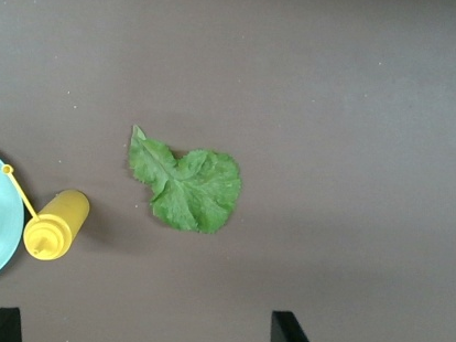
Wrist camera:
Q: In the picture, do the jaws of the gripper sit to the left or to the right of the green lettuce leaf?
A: Left.
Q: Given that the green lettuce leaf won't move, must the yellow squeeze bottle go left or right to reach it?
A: Right.
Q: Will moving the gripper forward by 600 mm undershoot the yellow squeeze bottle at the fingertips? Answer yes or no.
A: No.
